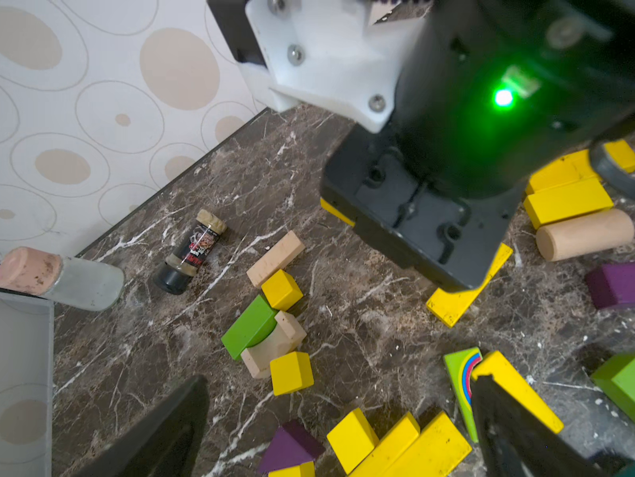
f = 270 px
[request] With the gripper at the image centre, which of its sides is more likely to bump the magenta cube near (625, 285), left or right?
[reply] right
[request] Using top-left origin pixel coordinates, which of the magenta cube near (625, 285) or the short yellow block near (495, 365) has the maximum vertical coordinate?
[reply] the short yellow block
[request] If I stand where the camera is, which way do I move my hand to go from the short yellow block near (495, 365) to the magenta cube near (625, 285), left or right?
[reply] right
